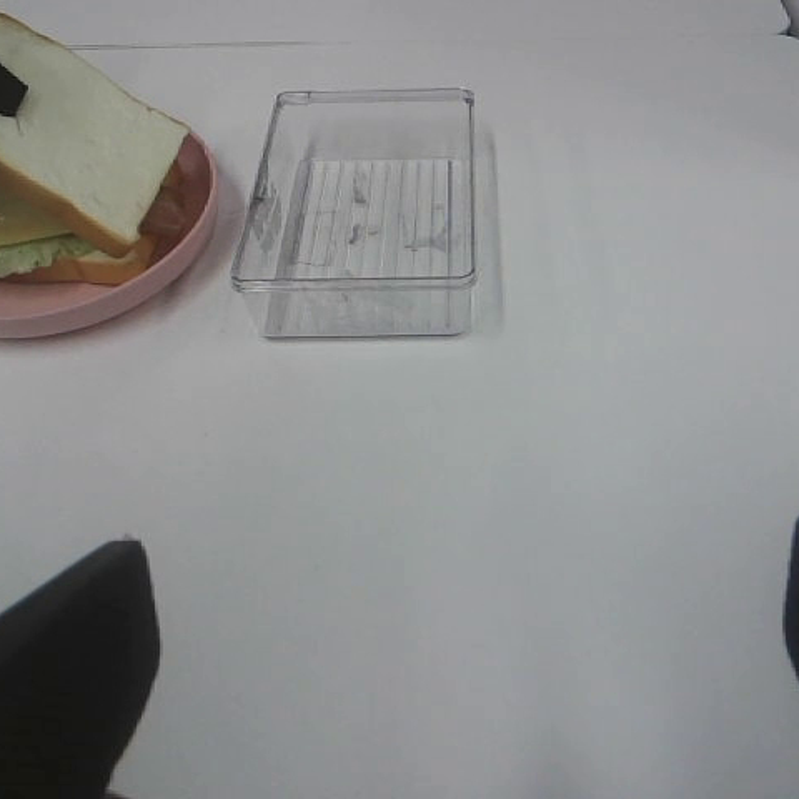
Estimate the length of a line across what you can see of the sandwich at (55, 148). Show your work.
True size ≈ 13.2 cm
Opposite edges: (53, 281), (57, 44)
Size in the image = √((57 - 53)² + (281 - 44)²) = 237 px
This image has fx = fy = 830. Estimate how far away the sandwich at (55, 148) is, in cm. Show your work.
Depth = focal length × true size / size in the image = 830 × 13.2 / 237 = 46.2 cm
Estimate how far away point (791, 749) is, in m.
0.327
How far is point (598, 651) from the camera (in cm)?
35.4
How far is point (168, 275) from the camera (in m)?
0.491
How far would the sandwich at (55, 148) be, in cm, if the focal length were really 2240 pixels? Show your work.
Depth = focal length × true size / size in the image = 2240 × 13.2 / 237 = 124.8 cm
